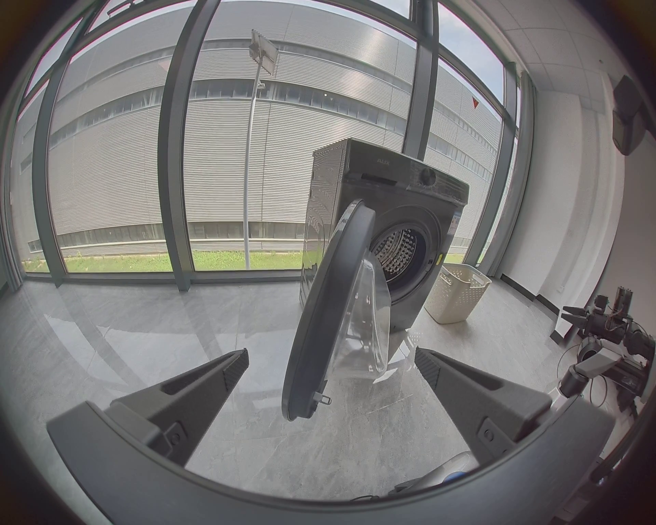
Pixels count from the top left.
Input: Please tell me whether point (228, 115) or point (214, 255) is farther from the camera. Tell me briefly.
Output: Of point (228, 115) and point (214, 255), the one farther from the camera is point (214, 255).
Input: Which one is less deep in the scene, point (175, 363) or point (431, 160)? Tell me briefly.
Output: Between point (175, 363) and point (431, 160), the one more in the foreground is point (175, 363).
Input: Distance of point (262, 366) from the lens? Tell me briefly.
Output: From the lens, point (262, 366) is about 660 mm away.
